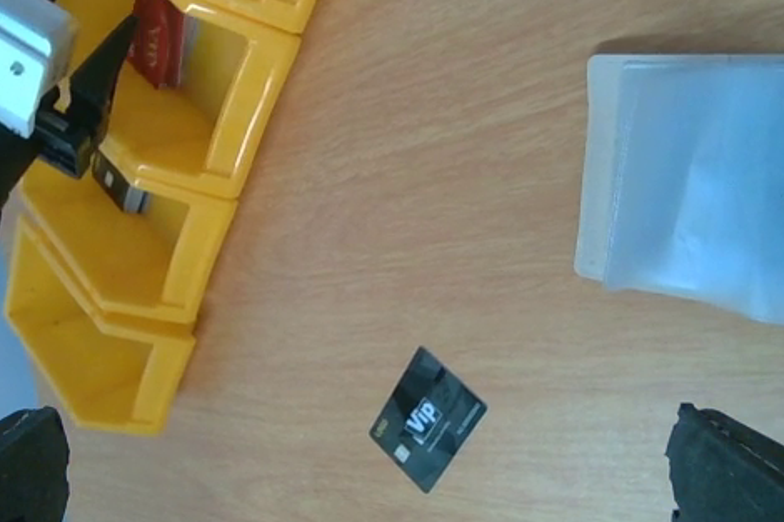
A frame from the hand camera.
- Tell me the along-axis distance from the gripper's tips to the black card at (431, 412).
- Approx. 233 millimetres
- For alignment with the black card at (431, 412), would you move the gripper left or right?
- Right
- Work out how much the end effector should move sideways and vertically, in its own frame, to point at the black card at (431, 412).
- 39 millimetres to the right and 210 millimetres down
